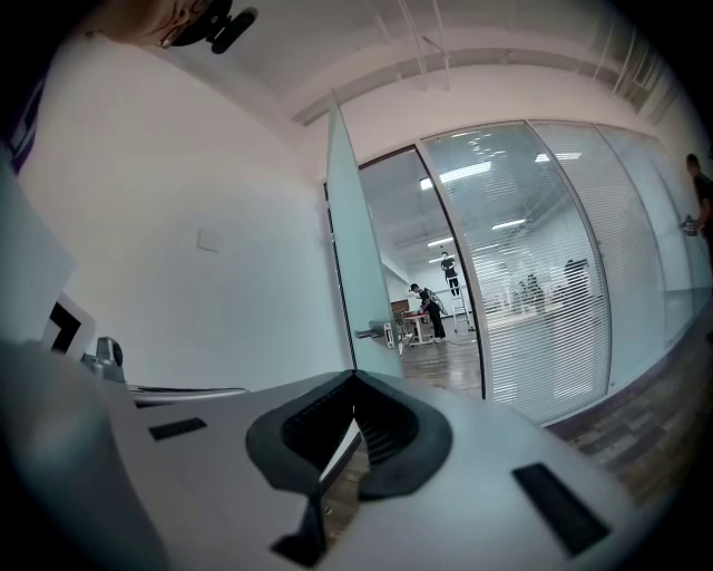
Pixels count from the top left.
excess range of the spot at pixel x=302, y=191 relative to the spot at pixel x=236, y=147 = 0.53 m.
depth to the spot at pixel x=270, y=194 = 0.89 m.
the spot at pixel x=506, y=212 to the spot at pixel x=270, y=194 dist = 1.51 m.
Euclidean the spot at pixel x=236, y=147–the spot at pixel x=339, y=268 = 1.08 m.
d(the spot at pixel x=302, y=191, the spot at pixel x=475, y=152) = 1.38 m.
viewer distance to the spot at pixel x=339, y=268 = 1.35 m.
